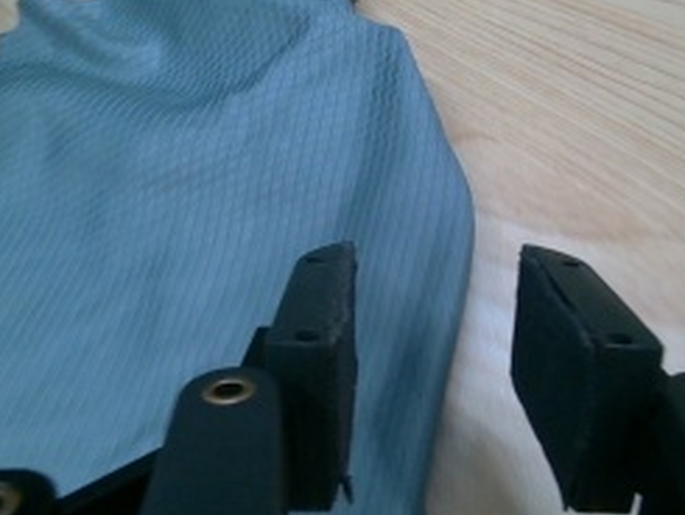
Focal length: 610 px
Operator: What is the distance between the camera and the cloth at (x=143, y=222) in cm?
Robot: 16.9
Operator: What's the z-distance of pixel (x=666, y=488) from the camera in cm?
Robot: 6.2
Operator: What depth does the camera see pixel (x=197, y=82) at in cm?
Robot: 19.4
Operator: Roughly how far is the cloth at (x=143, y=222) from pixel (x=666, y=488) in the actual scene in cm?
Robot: 14.3
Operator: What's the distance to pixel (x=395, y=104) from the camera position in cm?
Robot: 16.7
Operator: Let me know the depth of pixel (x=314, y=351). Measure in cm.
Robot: 7.2
